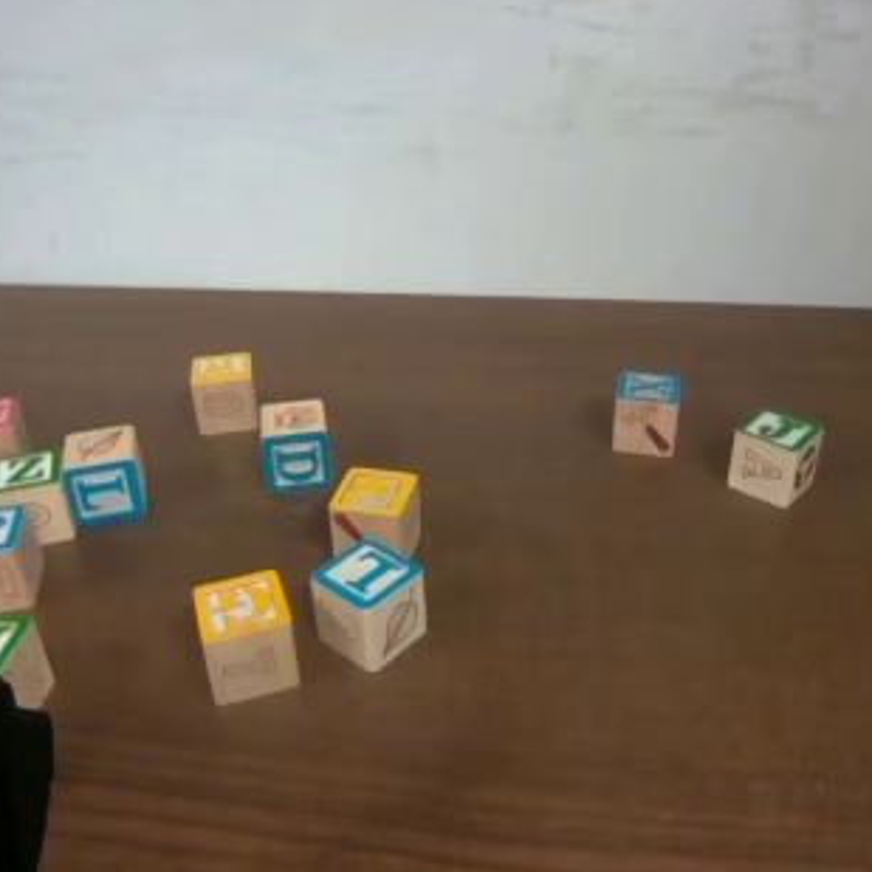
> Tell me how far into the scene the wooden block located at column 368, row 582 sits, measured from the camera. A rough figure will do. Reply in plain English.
In camera coordinates, the wooden block located at column 368, row 582 has a depth of 13 in.
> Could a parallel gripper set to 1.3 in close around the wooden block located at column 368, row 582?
No.
